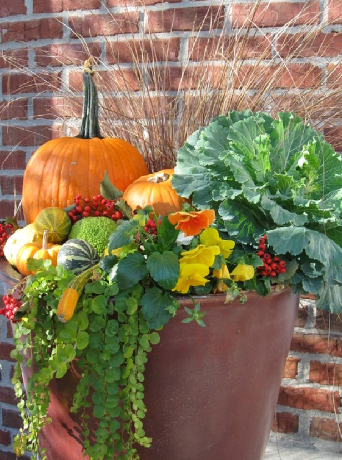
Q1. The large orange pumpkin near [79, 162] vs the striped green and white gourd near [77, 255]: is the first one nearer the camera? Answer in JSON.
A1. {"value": false}

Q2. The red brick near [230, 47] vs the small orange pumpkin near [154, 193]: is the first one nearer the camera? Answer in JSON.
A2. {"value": false}

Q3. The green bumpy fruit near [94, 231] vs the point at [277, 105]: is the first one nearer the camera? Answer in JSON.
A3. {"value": true}

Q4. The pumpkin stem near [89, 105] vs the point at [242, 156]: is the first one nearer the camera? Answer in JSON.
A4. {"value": false}

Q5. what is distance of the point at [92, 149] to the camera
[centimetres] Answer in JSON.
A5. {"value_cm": 185.6}

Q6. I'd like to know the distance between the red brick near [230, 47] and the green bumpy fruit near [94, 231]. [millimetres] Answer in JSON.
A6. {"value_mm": 644}

